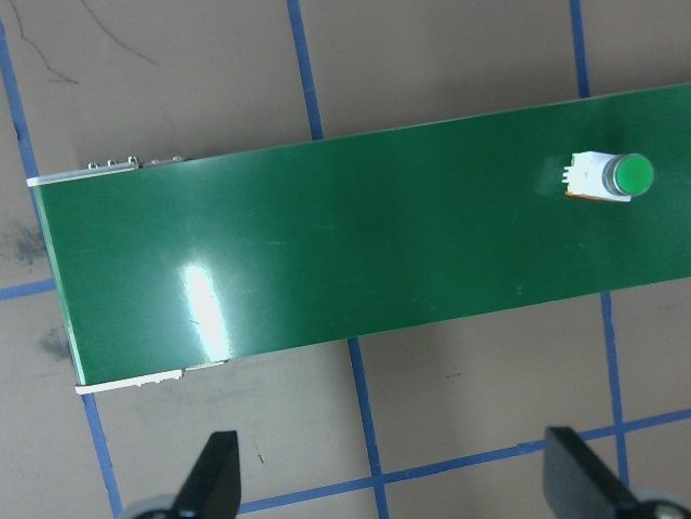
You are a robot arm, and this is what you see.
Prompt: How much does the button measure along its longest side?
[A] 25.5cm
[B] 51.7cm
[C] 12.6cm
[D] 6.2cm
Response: [D] 6.2cm

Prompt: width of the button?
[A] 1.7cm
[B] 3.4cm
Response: [B] 3.4cm

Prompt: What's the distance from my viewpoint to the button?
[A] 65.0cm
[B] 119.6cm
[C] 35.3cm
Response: [C] 35.3cm

